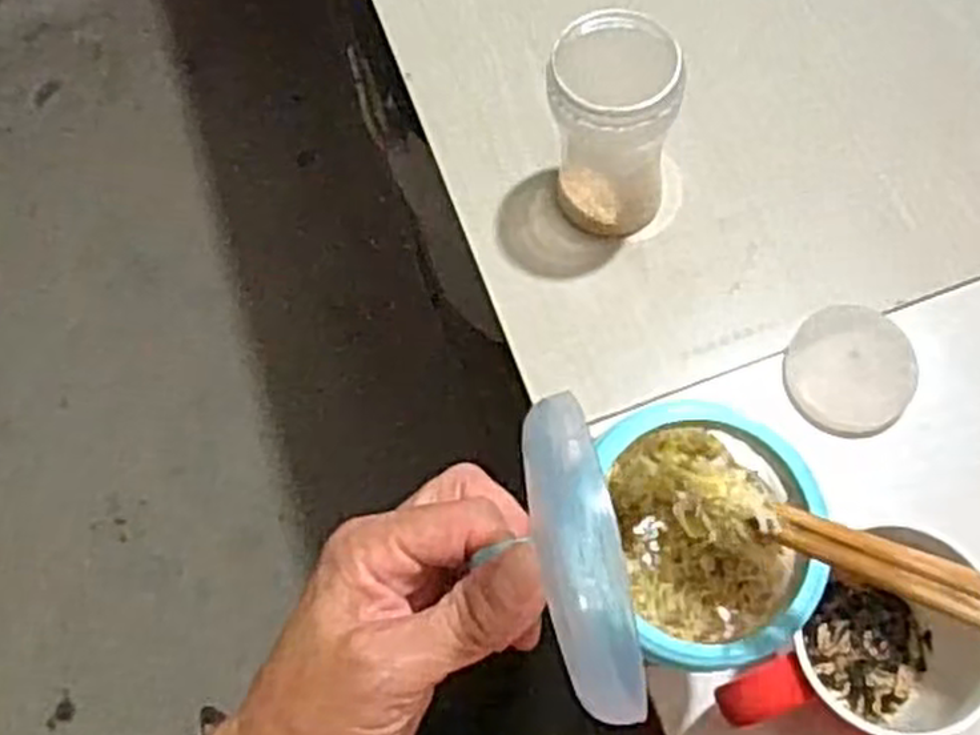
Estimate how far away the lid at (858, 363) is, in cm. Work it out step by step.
Opposite edges: (782, 372), (919, 372)
True size ≈ 6.8 cm
Size in the image = 919 - 782 = 137 px
Focal length ≈ 970 px
Distance from the camera = focal length × true size / size in the image = 970 × 6.8 / 137 = 48.1 cm
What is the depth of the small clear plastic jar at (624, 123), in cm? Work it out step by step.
Opposite edges: (628, 10), (591, 236)
True size ≈ 11.6 cm
Size in the image = √((628 - 591)² + (236 - 10)²) = 229 px
Distance from the camera = focal length × true size / size in the image = 970 × 11.6 / 229 = 49.1 cm
